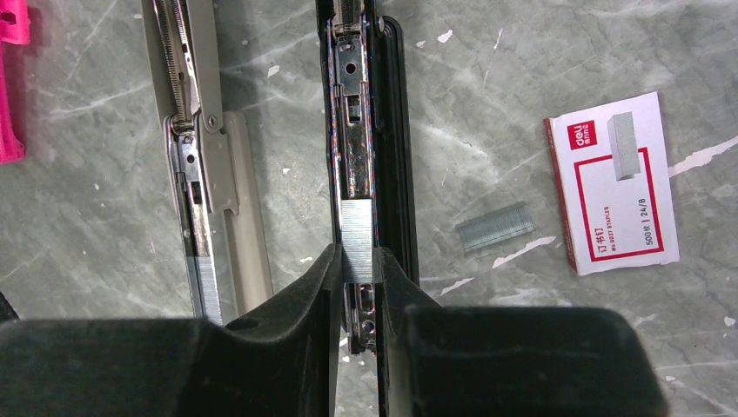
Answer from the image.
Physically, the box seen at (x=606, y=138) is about 6.6 centimeters in length.
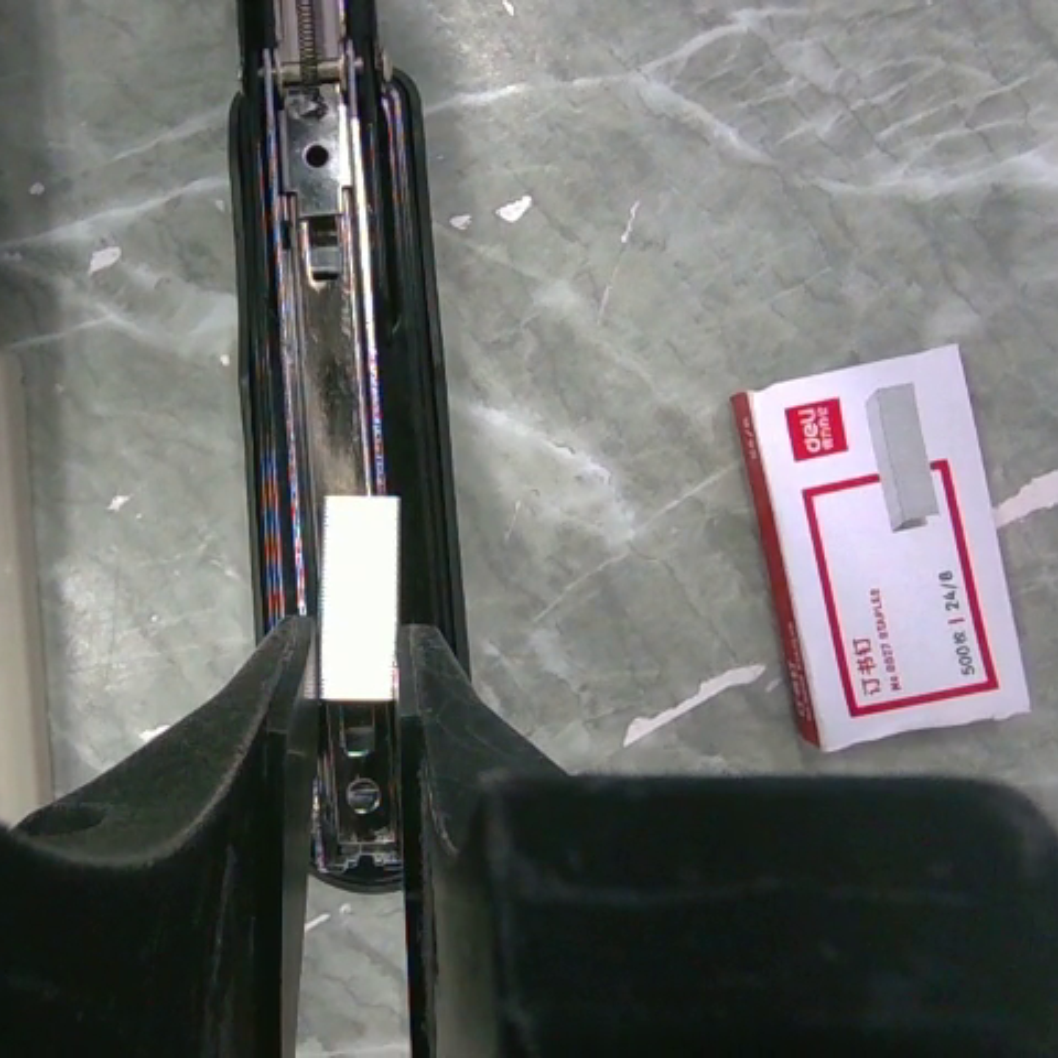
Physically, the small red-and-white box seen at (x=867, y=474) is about 6.6 centimeters in length.
